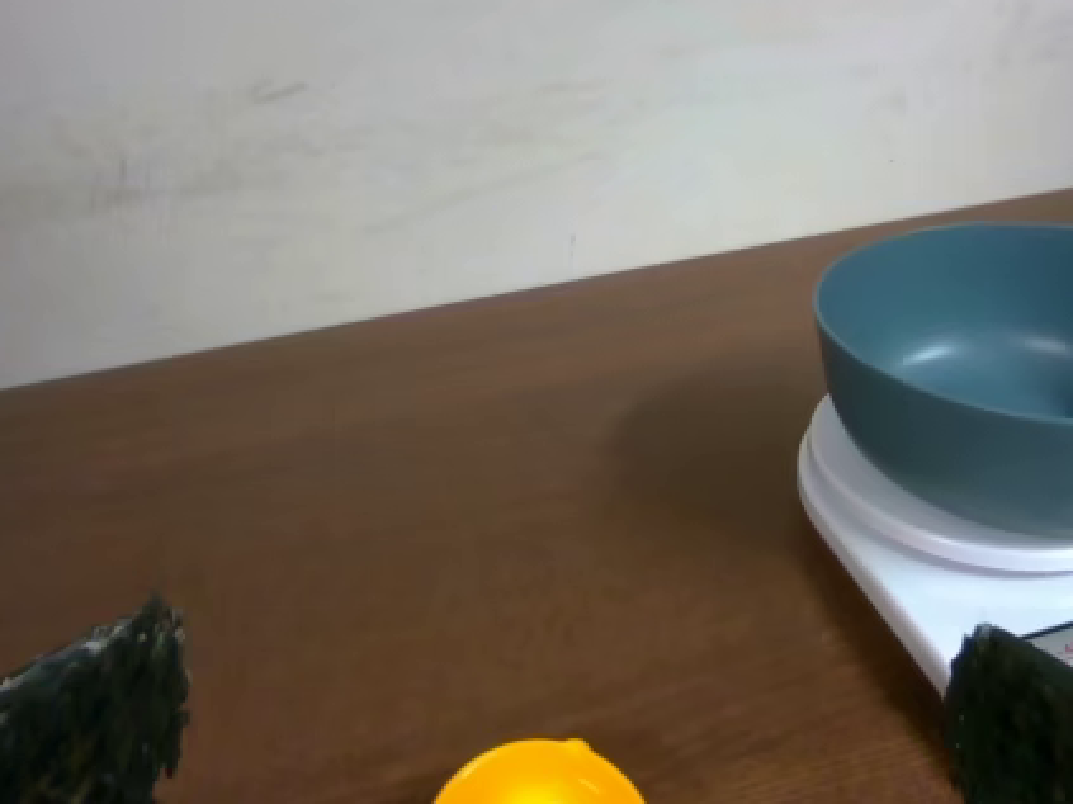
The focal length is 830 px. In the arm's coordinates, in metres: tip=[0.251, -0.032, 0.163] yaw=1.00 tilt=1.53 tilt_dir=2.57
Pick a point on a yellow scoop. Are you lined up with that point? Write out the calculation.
Yellow scoop: at (541, 782)
Spot straight below the gripper: below the image
Error right in the image ~ -0.030 m
Error up in the image ~ 0.090 m
Image right, in the arm's axes = (cos(yaw), sin(yaw)) = (cos(1.00), sin(1.00)) = (0.540, 0.841)
Image up, in the arm's axes = (-sin(yaw), cos(yaw)) = (-0.841, 0.540)
Move = error right * image right + error up * image up = -0.030 * (0.540, 0.841) + 0.090 * (-0.841, 0.540) = (-0.092, 0.023) m
Goal = tip + move = (0.251, -0.032) + (-0.092, 0.023) = (0.159, -0.009) m
Distance to move = sqrt((-0.092)**2 + 0.023**2) = 0.095 m
Lined up (within 0.02 m)? 0.095 >= 0.02, so no
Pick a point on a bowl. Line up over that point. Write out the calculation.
Bowl: at (1071, 363)
Spot straight below the gripper: below the image
Error right in the image ~ 0.209 m
Error up in the image ~ 0.260 m
Image right, in the arm's axes = (cos(yaw), sin(yaw)) = (cos(1.00), sin(1.00)) = (0.540, 0.841)
Image up, in the arm's axes = (-sin(yaw), cos(yaw)) = (-0.841, 0.540)
Move = error right * image right + error up * image up = 0.209 * (0.540, 0.841) + 0.260 * (-0.841, 0.540) = (-0.106, 0.316) m
Goal = tip + move = (0.251, -0.032) + (-0.106, 0.316) = (0.145, 0.284) m
Distance to move = sqrt((-0.106)**2 + 0.316**2) = 0.333 m
Lined up before moving (within 0.02 m)? 0.333 >= 0.02, so no
